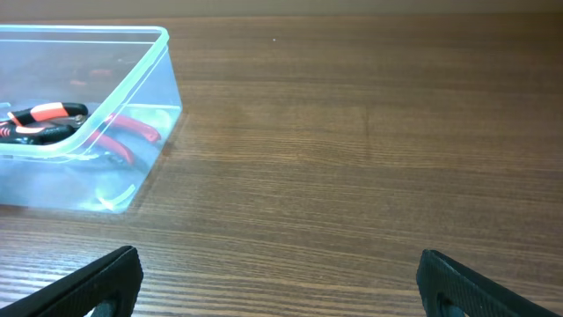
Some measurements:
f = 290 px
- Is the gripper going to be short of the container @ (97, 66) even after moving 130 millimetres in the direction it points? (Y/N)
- Y
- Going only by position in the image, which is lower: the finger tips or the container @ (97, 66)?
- the finger tips
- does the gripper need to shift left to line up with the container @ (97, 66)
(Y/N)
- Y
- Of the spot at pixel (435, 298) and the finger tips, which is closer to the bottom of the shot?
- the spot at pixel (435, 298)
